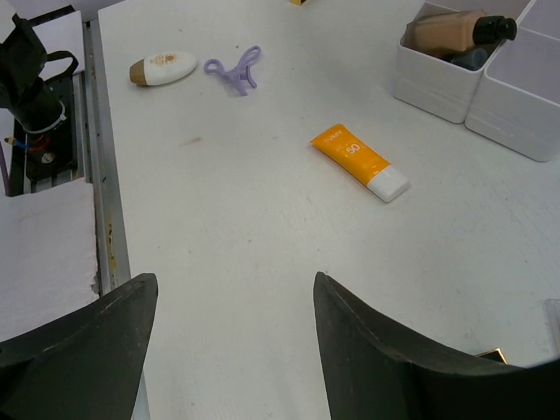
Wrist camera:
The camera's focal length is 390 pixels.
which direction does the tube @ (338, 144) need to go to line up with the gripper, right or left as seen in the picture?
Left
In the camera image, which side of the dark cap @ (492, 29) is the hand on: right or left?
Left
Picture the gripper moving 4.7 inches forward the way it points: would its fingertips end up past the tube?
No
